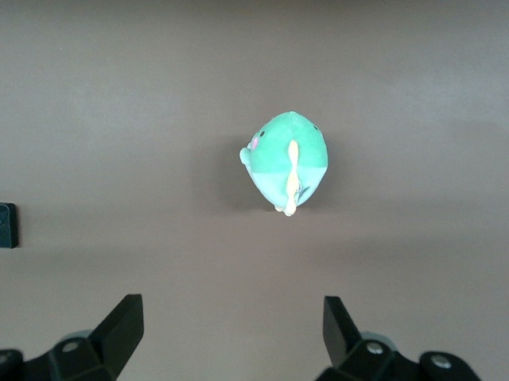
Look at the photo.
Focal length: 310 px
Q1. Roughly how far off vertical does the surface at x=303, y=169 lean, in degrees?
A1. 78 degrees

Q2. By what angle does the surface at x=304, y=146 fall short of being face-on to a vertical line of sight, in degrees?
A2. 24 degrees

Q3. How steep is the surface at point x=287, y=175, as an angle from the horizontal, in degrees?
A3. 23 degrees

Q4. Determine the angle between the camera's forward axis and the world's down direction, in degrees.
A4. 8 degrees

